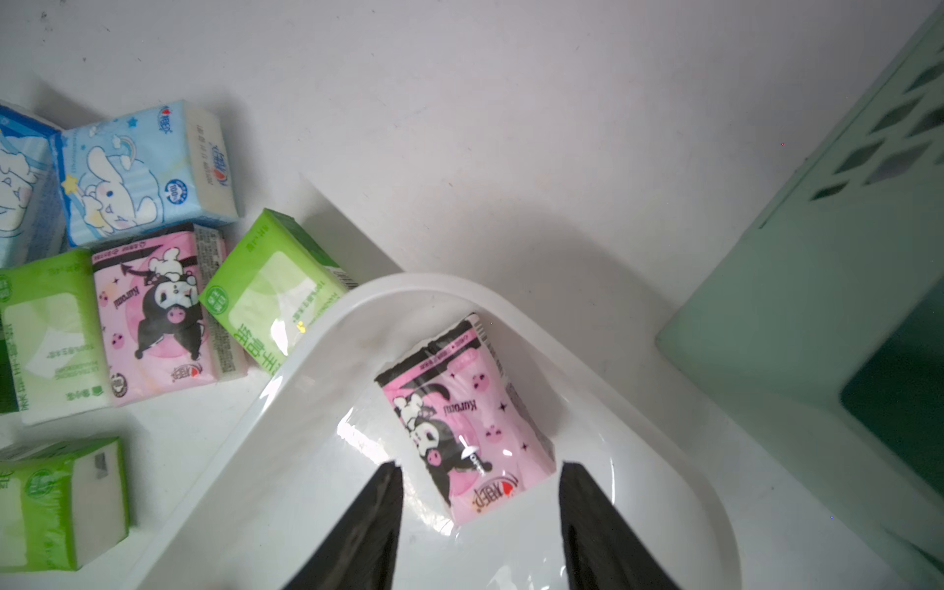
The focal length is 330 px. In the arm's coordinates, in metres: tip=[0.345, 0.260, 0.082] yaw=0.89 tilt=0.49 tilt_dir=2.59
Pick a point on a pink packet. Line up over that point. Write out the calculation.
Pink packet: at (486, 453)
Where the gripper would land: (479, 428)
Gap right in the picture ≈ 0.003 m
Gap up in the picture ≈ -0.010 m
Picture right, in the arm's axes = (cos(yaw), sin(yaw)) = (cos(0.89), sin(0.89)) = (0.629, 0.777)
Picture up, in the arm's axes = (-sin(yaw), cos(yaw)) = (-0.777, 0.629)
Move = gap right * picture right + gap up * picture up = 0.003 * (0.629, 0.777) + (-0.010) * (-0.777, 0.629) = (0.010, -0.004) m
Goal = tip + move = (0.345, 0.260) + (0.010, -0.004) = (0.355, 0.256) m
Length of the move = sqrt(0.010^2 + (-0.004)^2) = 0.011 m
Lined up before the move (within 0.02 m)? 0.011 < 0.02, so yes
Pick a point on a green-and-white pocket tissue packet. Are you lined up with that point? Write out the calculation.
Green-and-white pocket tissue packet: at (277, 283)
Where the gripper would land: (479, 428)
Gap right in the picture ≈ -0.092 m
Gap up in the picture ≈ 0.055 m
Picture right, in the arm's axes = (cos(yaw), sin(yaw)) = (cos(0.89), sin(0.89)) = (0.629, 0.777)
Picture up, in the arm's axes = (-sin(yaw), cos(yaw)) = (-0.777, 0.629)
Move = gap right * picture right + gap up * picture up = -0.092 * (0.629, 0.777) + 0.055 * (-0.777, 0.629) = (-0.101, -0.037) m
Goal = tip + move = (0.345, 0.260) + (-0.101, -0.037) = (0.244, 0.223) m
Length of the move = sqrt((-0.101)^2 + (-0.037)^2) = 0.108 m
Lined up (within 0.02 m)? 0.108 >= 0.02, so no
